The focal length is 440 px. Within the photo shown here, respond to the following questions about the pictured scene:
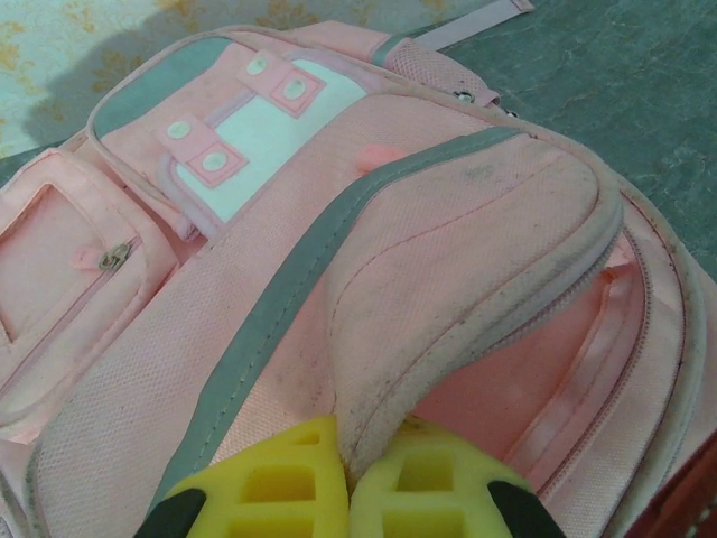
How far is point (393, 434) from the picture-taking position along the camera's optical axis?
80mm

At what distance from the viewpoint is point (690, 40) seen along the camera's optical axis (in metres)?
0.363

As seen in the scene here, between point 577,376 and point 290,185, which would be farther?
point 290,185

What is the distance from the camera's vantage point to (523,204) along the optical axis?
4.32 inches

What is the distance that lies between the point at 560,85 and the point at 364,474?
385mm

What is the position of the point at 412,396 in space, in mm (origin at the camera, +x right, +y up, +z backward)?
(10, -21, -75)

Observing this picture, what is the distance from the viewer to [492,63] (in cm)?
38.0

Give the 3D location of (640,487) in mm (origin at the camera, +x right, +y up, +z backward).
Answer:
(86, -65, -130)

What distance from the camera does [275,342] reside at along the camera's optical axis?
0.438 feet

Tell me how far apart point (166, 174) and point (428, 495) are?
22.5 cm

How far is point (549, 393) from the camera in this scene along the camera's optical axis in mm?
150

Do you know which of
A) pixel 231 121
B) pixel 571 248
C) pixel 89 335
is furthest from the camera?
pixel 231 121

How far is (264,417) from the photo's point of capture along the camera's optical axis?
0.125 metres

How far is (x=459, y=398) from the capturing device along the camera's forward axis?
0.502 feet

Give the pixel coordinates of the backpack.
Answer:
(258, 303)

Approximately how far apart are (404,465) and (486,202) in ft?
0.238

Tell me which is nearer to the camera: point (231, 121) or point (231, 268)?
point (231, 268)

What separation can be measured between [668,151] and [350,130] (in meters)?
0.265
